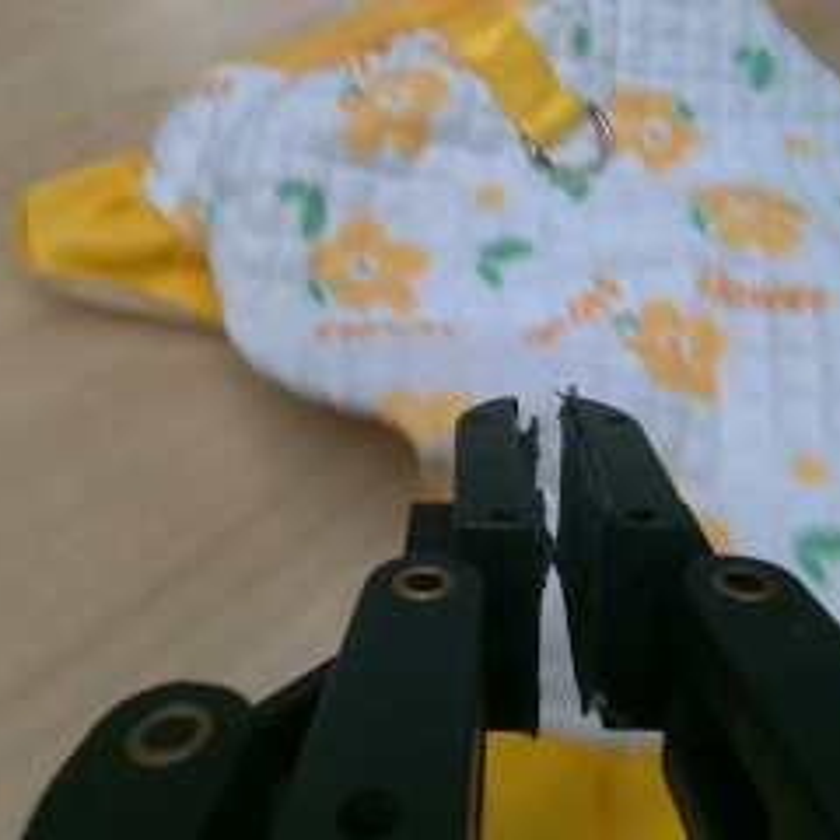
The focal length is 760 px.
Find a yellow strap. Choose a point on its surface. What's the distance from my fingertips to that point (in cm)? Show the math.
Where the fingertips would meet: at (527, 470), depth ≈ 11.4 cm
Yellow strap: at (481, 36), depth ≈ 20.6 cm
Ahead = object depth - fingertip depth = 20.6 - 11.4 = 9.2 cm
Right of the fingertips ≈ -0.5 cm
Down from the fingertips ≈ -11.2 cm
Distance = sqrt(ahead^2 + right^2 + down^2) = sqrt(9.2^2 + (-0.5)^2 + (-11.2)^2) = 14.5 cm
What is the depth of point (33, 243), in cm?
18.9
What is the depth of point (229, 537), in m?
0.163
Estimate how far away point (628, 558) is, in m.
0.074
